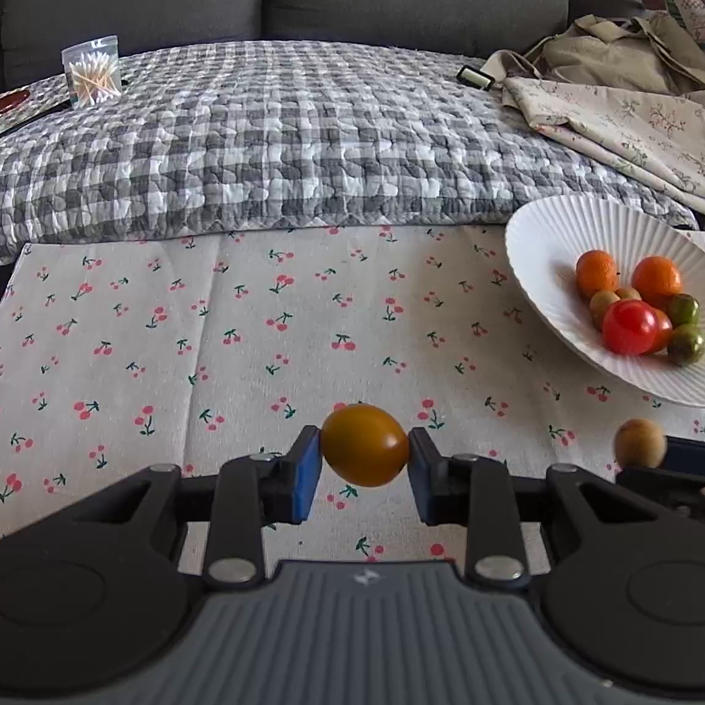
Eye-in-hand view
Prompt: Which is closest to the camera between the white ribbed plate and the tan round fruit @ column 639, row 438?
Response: the tan round fruit

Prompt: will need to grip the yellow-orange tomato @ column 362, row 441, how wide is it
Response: 2.9 cm

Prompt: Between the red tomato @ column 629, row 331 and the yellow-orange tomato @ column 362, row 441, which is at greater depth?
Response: the red tomato

